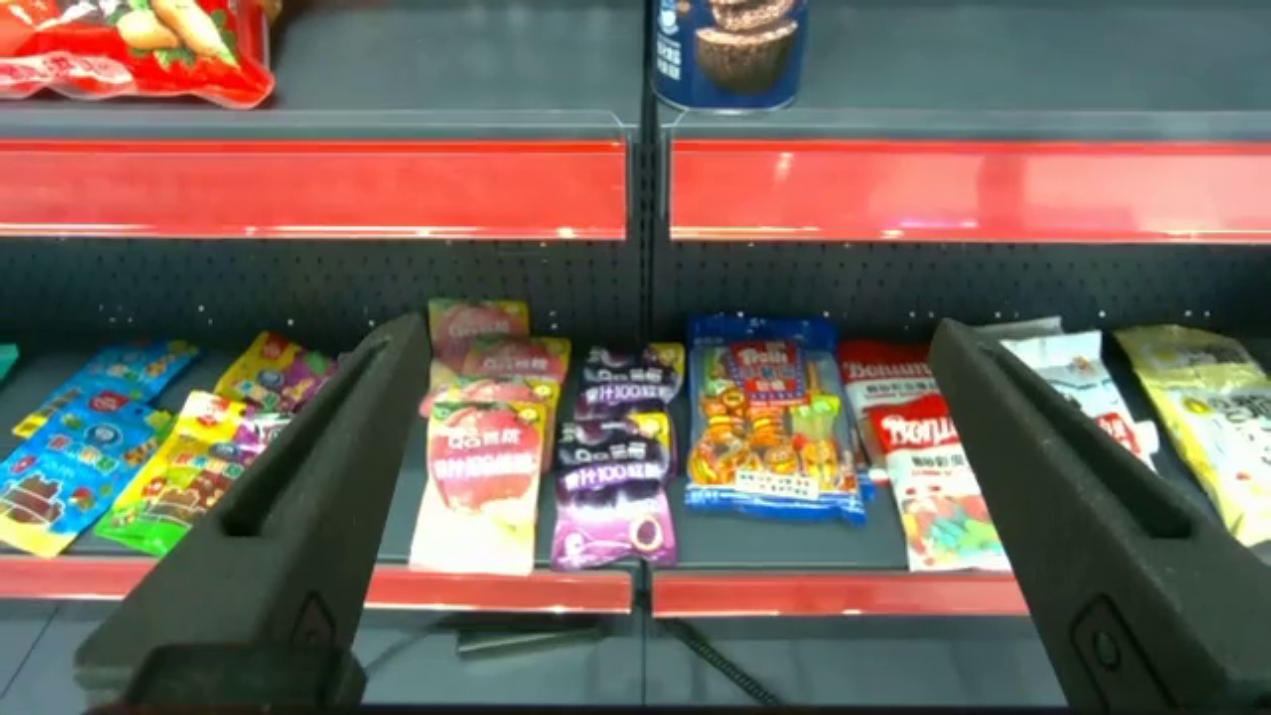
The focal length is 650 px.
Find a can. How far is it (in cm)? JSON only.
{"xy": [725, 40], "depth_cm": 24.4}
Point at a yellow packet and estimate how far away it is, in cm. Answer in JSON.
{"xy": [1206, 384], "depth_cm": 65.6}
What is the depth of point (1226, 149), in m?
0.256
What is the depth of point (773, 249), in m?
0.649
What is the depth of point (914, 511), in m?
0.575
